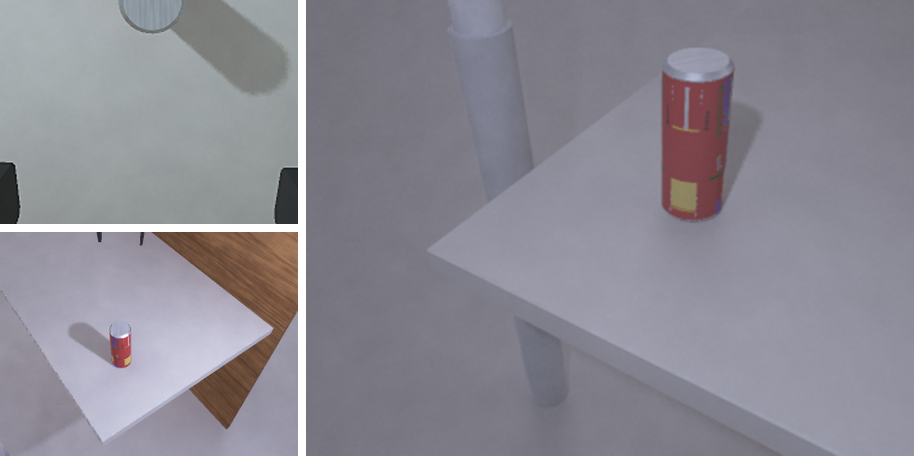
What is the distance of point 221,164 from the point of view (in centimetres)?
55.1

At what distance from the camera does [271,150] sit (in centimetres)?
54.3

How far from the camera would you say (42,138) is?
529 mm

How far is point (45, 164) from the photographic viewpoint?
1.789 ft

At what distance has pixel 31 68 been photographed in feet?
1.61

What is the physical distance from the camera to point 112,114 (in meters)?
0.52

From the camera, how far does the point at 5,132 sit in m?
0.53
